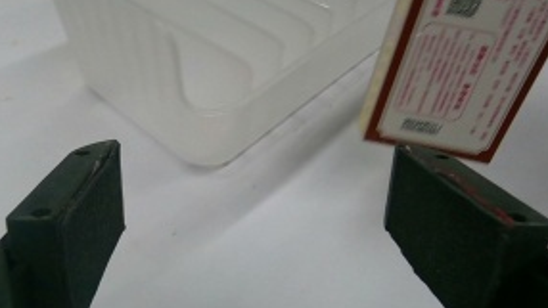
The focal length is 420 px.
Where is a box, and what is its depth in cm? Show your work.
Location: (468, 31)
Endpoints: (398, 8), (544, 58)
Size in the image = sqrt((544 - 398)^2 + (58 - 8)^2) = 154 px
Actual size: about 5.7 cm
Distance from the camera = focal length * actual size / size in the image = 420 * 5.7 / 154 = 15.5 cm
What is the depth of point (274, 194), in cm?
22.7
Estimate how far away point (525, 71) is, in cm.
15.9
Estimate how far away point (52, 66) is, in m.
0.302
